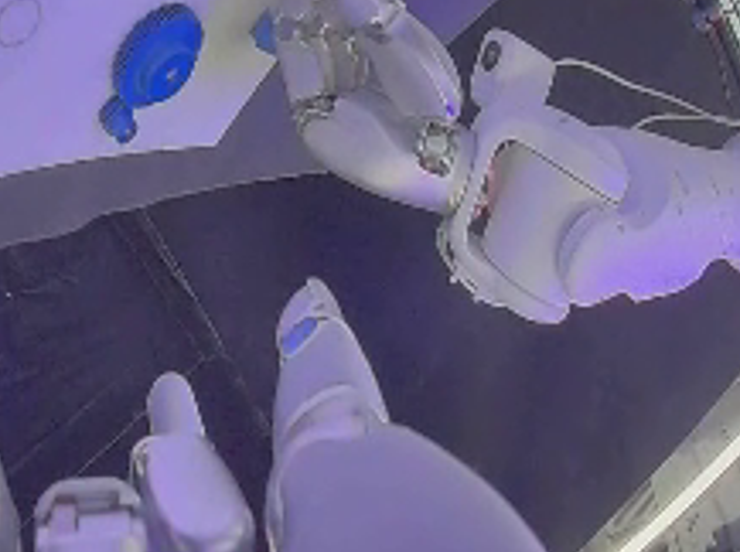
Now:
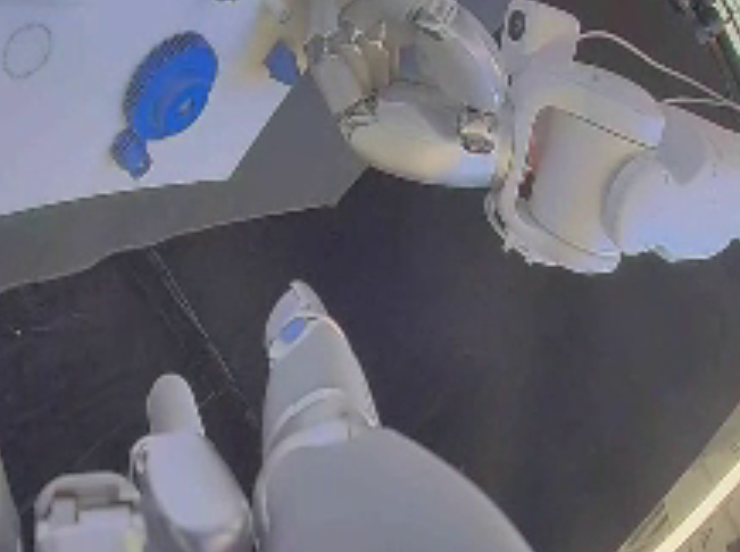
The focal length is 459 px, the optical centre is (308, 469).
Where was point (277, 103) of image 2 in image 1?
[264, 73]
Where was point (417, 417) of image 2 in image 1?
[410, 387]
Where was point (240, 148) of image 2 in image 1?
[226, 116]
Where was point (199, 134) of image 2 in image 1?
[185, 101]
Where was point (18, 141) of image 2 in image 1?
[9, 107]
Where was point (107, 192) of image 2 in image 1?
[95, 157]
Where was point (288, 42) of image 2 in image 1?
[272, 14]
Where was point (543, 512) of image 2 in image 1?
[529, 486]
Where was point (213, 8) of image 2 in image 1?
out of view
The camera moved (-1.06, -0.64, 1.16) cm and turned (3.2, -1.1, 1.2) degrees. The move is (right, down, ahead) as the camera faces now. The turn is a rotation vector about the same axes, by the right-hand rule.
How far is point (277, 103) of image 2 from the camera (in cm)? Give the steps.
In image 1: (264, 73)
Lens distortion: too large to triangulate
Estimated depth ~ 35.3 cm
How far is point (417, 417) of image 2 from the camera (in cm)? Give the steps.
In image 1: (410, 387)
Lens distortion: too large to triangulate
Estimated depth ~ 108.5 cm
